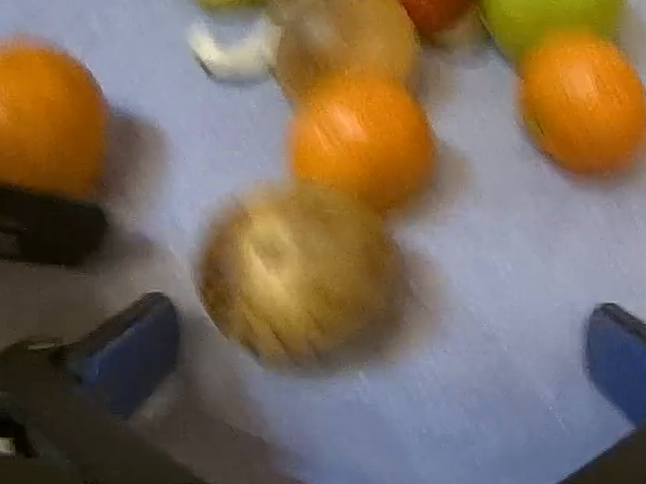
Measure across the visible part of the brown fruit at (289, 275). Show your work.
Real size ≈ 4.4 cm
Edge pixels: (209, 316), (386, 227)
Apparent size = √((386 - 209)² + (316 - 227)²) = 198 px
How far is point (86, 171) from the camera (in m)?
0.173
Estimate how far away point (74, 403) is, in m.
0.071
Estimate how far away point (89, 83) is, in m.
0.181
